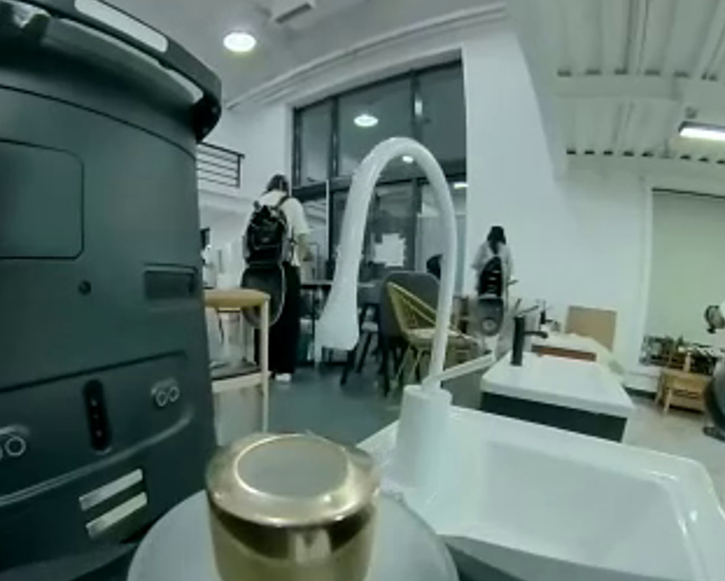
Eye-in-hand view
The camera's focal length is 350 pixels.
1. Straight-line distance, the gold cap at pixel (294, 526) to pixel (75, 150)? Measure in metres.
0.45
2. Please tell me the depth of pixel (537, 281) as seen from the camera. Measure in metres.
4.36
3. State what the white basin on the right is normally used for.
It is normally used for washing things and draining away water.
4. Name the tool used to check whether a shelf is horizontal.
A spirit level
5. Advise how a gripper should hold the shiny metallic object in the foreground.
Gently, around its sides
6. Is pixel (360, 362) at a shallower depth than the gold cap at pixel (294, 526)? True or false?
false
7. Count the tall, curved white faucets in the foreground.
There is one tall, curved white faucet in the foreground.
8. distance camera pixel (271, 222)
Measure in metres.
2.35
